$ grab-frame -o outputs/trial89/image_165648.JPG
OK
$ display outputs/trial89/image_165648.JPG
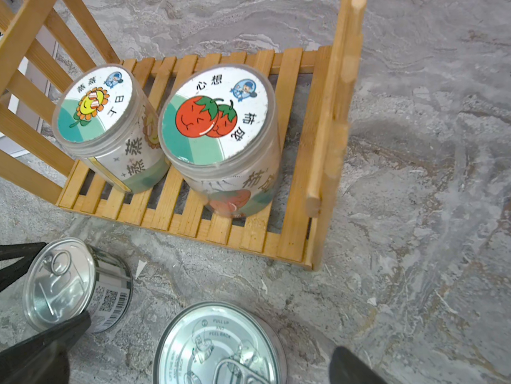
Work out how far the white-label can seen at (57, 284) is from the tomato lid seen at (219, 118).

192 millimeters

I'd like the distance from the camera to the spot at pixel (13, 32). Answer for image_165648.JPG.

219 millimeters

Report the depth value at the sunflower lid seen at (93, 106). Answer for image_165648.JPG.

216 millimeters

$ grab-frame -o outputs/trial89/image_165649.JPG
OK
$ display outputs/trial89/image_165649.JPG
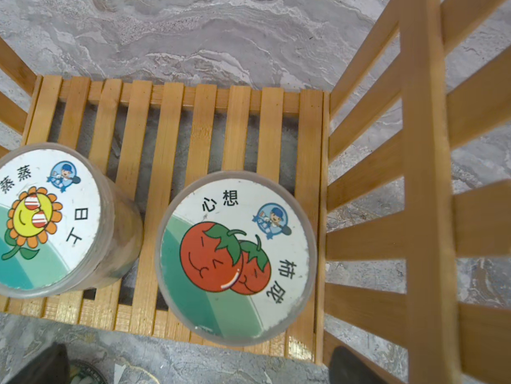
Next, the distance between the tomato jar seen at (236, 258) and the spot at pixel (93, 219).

80 millimeters

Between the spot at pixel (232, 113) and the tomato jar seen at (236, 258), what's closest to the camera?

the tomato jar seen at (236, 258)

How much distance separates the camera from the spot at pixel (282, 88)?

295 millimeters

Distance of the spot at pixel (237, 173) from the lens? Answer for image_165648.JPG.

187 millimeters

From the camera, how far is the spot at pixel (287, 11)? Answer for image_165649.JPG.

319 millimeters

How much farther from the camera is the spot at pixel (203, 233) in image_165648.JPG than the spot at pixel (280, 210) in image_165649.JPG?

104 millimeters

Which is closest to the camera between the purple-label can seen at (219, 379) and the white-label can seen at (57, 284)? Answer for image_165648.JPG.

the purple-label can

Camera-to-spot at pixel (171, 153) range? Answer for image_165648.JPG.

184 millimeters

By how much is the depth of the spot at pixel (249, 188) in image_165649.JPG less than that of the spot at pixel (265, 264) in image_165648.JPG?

104 millimeters

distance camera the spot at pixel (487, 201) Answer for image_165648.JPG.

256 millimeters

